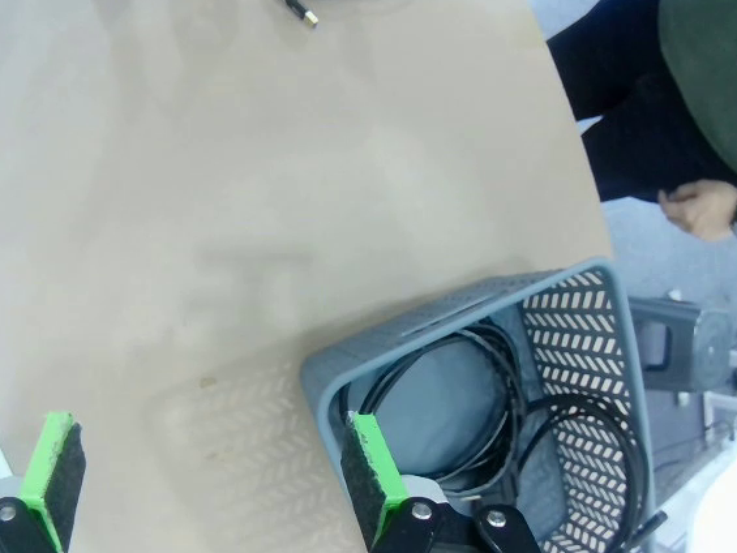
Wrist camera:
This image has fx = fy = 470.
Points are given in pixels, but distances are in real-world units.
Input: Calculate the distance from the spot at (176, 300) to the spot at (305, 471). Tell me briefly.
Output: approx 16.6 centimeters
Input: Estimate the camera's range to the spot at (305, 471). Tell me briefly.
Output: I'd say 35.0 centimeters.
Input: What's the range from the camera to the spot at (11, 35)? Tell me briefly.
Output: It's roughly 29.3 centimeters from the lens.
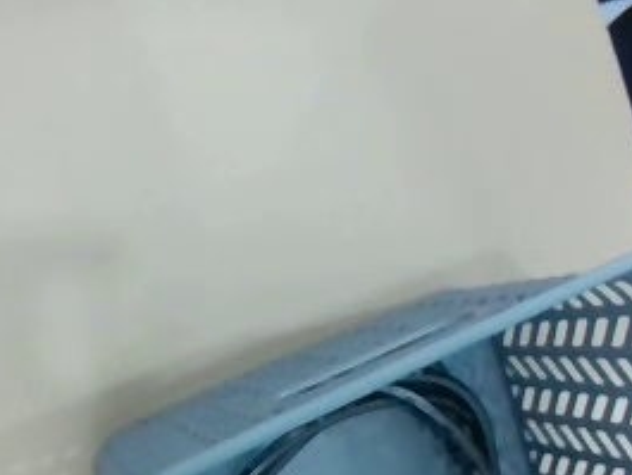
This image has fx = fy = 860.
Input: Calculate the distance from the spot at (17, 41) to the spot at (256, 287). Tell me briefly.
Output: approx 14.4 centimeters
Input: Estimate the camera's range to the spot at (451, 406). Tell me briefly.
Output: I'd say 39.4 centimeters.
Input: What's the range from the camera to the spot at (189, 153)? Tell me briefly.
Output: It's roughly 35.8 centimeters from the lens.
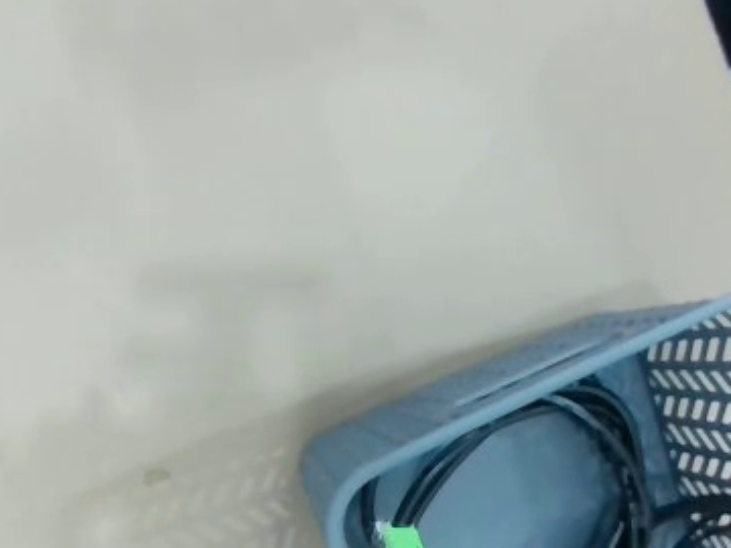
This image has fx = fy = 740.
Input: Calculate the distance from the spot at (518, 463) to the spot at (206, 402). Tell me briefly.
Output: approx 16.5 centimeters
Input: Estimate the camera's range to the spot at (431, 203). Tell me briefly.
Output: I'd say 36.6 centimeters.
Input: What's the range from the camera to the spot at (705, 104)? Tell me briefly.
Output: It's roughly 39.6 centimeters from the lens.
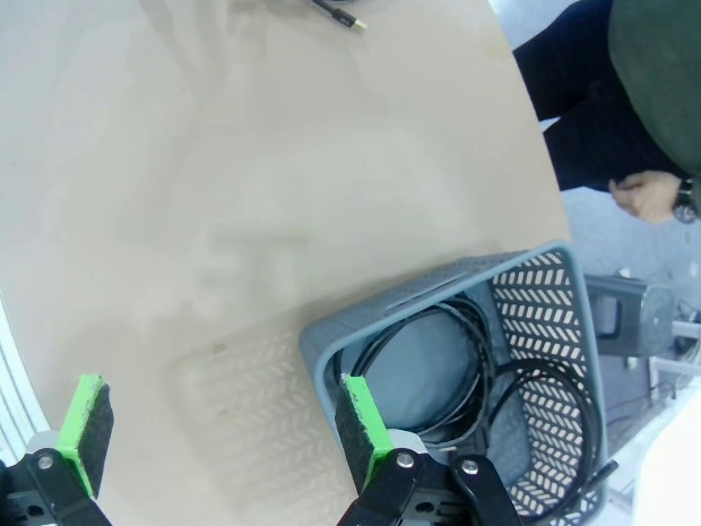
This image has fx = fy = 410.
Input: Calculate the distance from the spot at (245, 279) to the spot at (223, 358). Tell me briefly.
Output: approx 7.1 centimeters
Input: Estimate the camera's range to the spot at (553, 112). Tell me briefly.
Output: I'd say 63.4 centimeters.
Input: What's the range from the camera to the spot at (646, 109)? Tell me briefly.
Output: It's roughly 41.0 centimeters from the lens.
